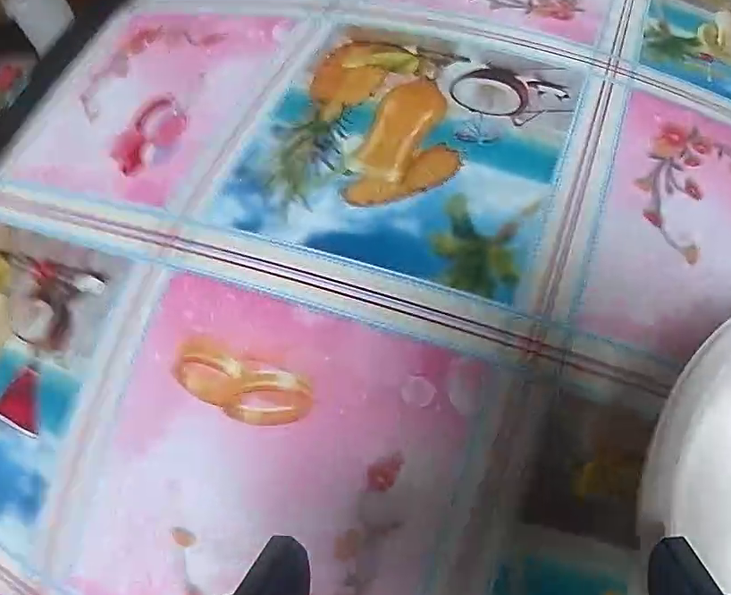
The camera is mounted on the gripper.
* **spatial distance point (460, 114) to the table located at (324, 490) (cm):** 16
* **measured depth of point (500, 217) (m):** 0.20
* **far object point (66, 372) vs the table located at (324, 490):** point (66, 372)
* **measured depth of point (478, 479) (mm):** 160
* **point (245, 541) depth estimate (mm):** 162
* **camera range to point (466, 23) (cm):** 25
